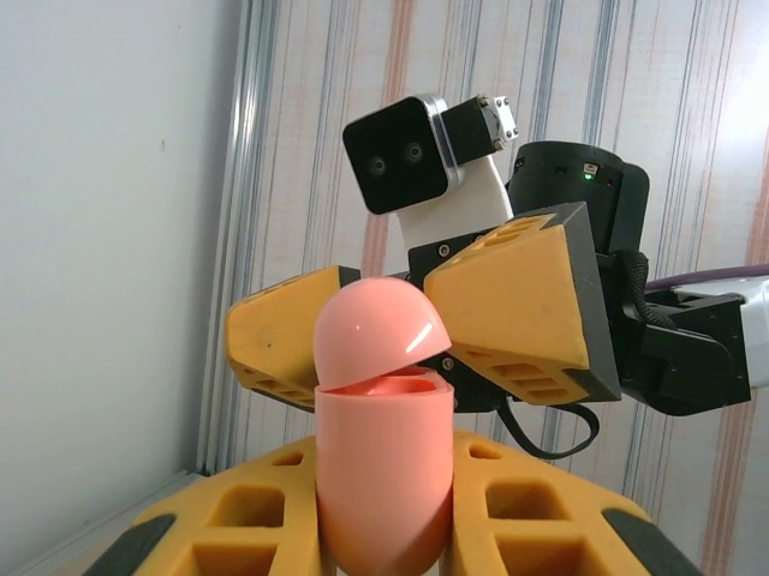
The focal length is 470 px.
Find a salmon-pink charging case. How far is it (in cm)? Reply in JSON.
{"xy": [382, 408], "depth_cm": 6.2}
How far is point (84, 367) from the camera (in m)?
0.64
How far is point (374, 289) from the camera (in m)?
0.07
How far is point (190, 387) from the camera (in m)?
0.85
